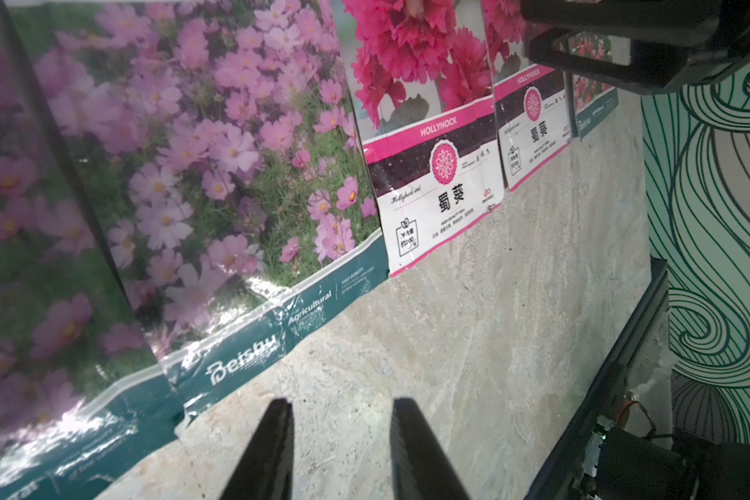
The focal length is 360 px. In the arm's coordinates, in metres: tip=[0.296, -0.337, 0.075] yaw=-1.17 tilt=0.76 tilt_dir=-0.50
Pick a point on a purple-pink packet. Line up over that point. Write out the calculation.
Purple-pink packet: at (189, 129)
Going straight down, the gripper lands at: (251, 340)
Offset right in the image ≈ -0.023 m
Offset up in the image ≈ 0.075 m
Image right, in the arm's axes = (cos(yaw), sin(yaw)) = (cos(-1.17), sin(-1.17)) = (0.390, -0.921)
Image up, in the arm's axes = (-sin(yaw), cos(yaw)) = (0.921, 0.390)
Move = offset right * image right + offset up * image up = -0.023 * (0.390, -0.921) + 0.075 * (0.921, 0.390) = (0.060, 0.050) m
New position = tip + move = (0.296, -0.337) + (0.060, 0.050) = (0.356, -0.287) m
Distance to move = sqrt(0.060^2 + 0.050^2) = 0.078 m
Lined up before moving (within 0.02 m)? 0.078 >= 0.02, so no
